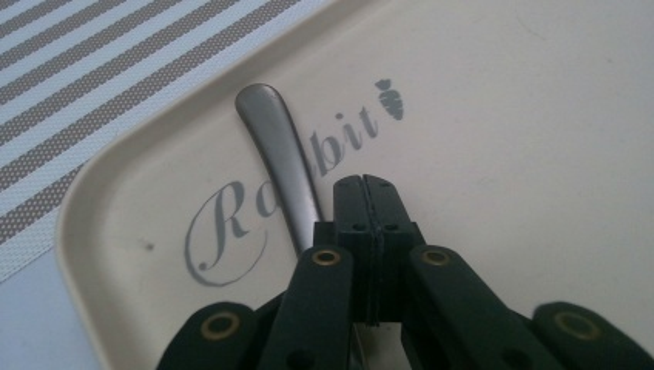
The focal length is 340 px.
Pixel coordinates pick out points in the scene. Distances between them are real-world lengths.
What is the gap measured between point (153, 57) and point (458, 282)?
0.16 metres

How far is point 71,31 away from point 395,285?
199mm

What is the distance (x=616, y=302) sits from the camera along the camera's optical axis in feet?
0.32

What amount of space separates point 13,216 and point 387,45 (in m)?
0.16

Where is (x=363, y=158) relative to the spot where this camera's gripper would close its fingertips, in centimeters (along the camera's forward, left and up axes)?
(0.9, -0.3, 1.7)

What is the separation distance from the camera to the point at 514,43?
0.14m

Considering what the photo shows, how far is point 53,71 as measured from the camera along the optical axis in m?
0.16

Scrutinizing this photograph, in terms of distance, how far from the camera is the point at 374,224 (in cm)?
7.9

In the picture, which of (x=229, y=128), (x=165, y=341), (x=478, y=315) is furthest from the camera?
(x=229, y=128)

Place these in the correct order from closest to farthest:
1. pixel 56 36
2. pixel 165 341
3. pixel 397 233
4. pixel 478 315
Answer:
pixel 478 315 < pixel 397 233 < pixel 165 341 < pixel 56 36

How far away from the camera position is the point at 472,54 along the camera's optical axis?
0.14m

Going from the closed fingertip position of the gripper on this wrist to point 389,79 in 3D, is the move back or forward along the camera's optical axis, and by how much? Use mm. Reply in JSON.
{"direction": "forward", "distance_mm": 22}

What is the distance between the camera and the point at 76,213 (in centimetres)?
11.3

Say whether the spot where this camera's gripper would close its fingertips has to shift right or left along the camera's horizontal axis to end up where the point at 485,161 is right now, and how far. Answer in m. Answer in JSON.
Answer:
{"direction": "right", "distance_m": 0.046}

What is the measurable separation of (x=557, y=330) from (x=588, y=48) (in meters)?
0.13

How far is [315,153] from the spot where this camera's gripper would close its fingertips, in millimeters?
26

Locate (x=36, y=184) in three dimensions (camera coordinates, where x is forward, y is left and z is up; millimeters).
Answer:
(133, 117, 0)

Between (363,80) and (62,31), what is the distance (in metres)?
0.16

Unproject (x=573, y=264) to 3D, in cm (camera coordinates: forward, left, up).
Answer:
(10.2, -7.5, -2.5)

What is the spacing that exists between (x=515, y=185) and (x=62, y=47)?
0.21 metres

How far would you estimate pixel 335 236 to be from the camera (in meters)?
0.08

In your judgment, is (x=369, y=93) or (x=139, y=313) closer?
(x=139, y=313)

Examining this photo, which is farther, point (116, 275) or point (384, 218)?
point (116, 275)

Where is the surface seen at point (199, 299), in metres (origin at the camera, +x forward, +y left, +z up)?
(0.107, 0.041, -0.037)

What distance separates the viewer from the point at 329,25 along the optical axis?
0.15 metres

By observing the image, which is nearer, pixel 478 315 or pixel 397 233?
pixel 478 315

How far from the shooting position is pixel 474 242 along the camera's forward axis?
0.11 metres
